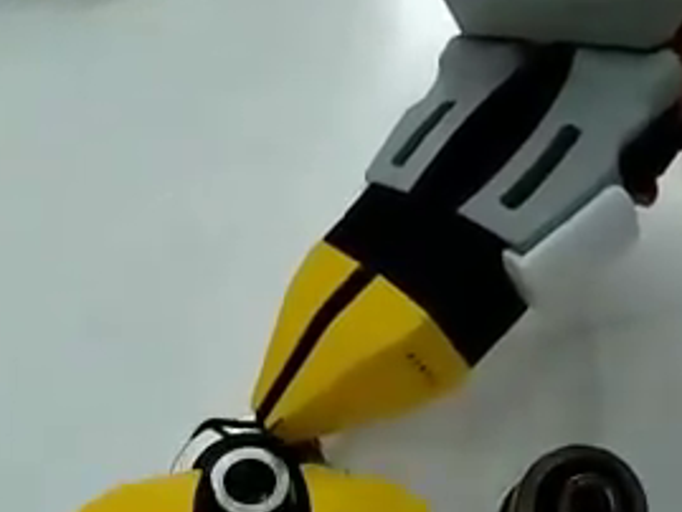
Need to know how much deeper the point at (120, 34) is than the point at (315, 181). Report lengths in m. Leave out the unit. 0.164
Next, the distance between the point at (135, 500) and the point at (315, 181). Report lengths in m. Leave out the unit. 0.186
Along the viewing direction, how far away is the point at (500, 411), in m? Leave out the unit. 0.166
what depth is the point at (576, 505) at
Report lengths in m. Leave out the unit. 0.121
